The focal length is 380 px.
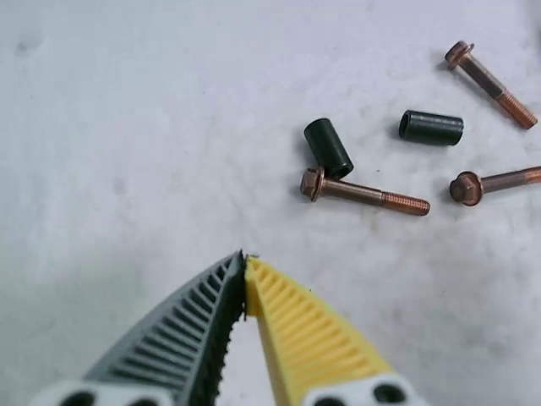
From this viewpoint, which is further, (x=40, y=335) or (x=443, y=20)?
(x=443, y=20)

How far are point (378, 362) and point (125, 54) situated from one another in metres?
0.248

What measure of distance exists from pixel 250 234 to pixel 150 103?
107 millimetres

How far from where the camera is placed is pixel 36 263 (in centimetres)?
19.4

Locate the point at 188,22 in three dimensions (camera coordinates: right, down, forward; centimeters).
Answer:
(-6.0, -12.8, 27.1)

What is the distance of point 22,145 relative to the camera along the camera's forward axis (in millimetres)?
222

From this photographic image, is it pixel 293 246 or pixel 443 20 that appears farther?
pixel 443 20

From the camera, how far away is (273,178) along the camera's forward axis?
22.3cm

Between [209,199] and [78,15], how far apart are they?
0.172 m

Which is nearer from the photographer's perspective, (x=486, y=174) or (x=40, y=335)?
(x=40, y=335)

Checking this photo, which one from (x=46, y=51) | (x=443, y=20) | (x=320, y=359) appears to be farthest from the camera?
(x=443, y=20)

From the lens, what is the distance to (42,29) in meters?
0.260

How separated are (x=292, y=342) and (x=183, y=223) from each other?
0.127 m

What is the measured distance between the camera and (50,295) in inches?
7.40

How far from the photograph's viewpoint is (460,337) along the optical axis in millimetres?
194

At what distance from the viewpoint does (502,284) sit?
206mm

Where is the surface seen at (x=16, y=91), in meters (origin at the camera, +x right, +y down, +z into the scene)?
(-0.159, -0.069, 0.237)

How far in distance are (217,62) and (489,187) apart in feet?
0.611

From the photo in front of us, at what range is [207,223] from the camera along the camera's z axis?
0.685 feet

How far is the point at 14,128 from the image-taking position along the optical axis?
0.226m

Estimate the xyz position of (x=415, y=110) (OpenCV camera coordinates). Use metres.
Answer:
(0.088, -0.057, 0.234)

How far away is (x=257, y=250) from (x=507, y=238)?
14.2 centimetres

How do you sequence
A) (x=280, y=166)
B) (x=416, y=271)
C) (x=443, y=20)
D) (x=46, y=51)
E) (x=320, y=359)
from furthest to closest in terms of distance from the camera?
(x=443, y=20)
(x=46, y=51)
(x=280, y=166)
(x=416, y=271)
(x=320, y=359)
